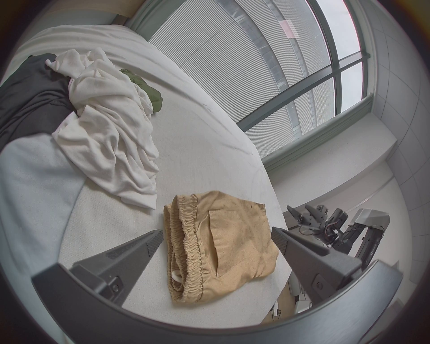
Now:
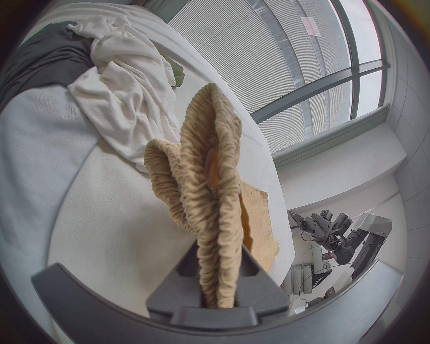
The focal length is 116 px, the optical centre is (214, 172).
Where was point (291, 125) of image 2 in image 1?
[278, 128]
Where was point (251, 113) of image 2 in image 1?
[238, 122]
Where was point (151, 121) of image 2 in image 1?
[130, 158]
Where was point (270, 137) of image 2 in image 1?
[260, 142]
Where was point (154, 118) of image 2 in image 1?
[131, 155]
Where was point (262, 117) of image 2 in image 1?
[249, 124]
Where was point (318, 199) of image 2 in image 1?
[314, 197]
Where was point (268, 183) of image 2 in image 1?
[260, 191]
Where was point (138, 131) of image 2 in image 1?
[118, 168]
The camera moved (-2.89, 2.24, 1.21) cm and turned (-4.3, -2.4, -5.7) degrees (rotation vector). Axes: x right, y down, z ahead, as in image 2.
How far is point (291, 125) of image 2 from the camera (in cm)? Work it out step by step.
Match in image 1: (278, 128)
Lens distortion: too large to triangulate
Depth ~ 131.8 cm
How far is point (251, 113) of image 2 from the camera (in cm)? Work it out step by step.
Match in image 1: (238, 122)
Lens distortion: too large to triangulate
Depth ~ 133.1 cm
